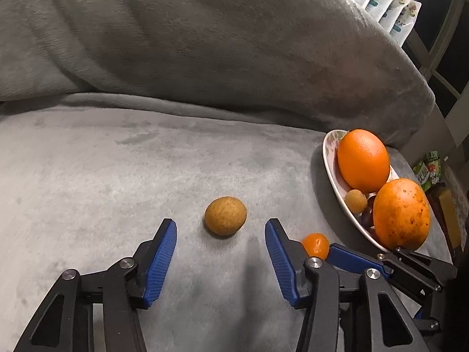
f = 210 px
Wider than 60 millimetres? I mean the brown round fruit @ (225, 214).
No
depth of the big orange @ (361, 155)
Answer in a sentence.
Judging by eye, the big orange @ (361, 155) is 183 millimetres from the camera.
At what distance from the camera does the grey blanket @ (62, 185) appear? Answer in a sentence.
The range from the camera to the grey blanket @ (62, 185) is 121 millimetres.
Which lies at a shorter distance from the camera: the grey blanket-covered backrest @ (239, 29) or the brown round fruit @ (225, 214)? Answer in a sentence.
Between the grey blanket-covered backrest @ (239, 29) and the brown round fruit @ (225, 214), the one that comes first in depth is the brown round fruit.
